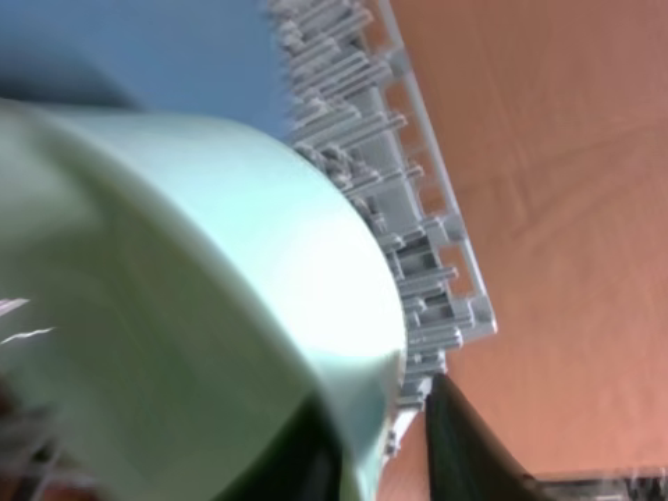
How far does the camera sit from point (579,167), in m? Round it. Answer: 0.50
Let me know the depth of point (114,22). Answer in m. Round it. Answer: 0.17
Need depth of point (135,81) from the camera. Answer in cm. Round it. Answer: 17
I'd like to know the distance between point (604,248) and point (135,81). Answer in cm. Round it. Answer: 52
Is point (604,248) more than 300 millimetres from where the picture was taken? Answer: Yes
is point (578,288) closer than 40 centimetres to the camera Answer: No
